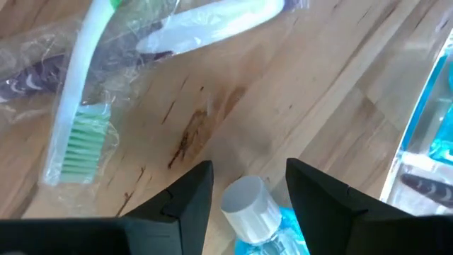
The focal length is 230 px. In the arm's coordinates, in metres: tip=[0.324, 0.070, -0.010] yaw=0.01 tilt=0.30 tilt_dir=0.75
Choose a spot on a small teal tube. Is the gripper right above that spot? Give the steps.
Small teal tube: pixel (255, 212)
Spot straight below the gripper: (252, 165)
Error right in the image ≈ -0.004 m
Error up in the image ≈ -0.014 m
Image right, in the arm's axes = (cos(yaw), sin(yaw)) = (cos(0.01), sin(0.01)) = (1.000, 0.010)
Image up, in the arm's axes = (-sin(yaw), cos(yaw)) = (-0.010, 1.000)
Move = error right × image right + error up × image up = -0.004 × (1.000, 0.010) + (-0.014) × (-0.010, 1.000) = (-0.004, -0.014) m
Target = tip + move = (0.324, 0.070) + (-0.004, -0.014) = (0.320, 0.056) m
Distance to move = √((-0.004)² + (-0.014)²) = 0.015 m
Lined up (within 0.02 m)? 0.015 < 0.02, so yes
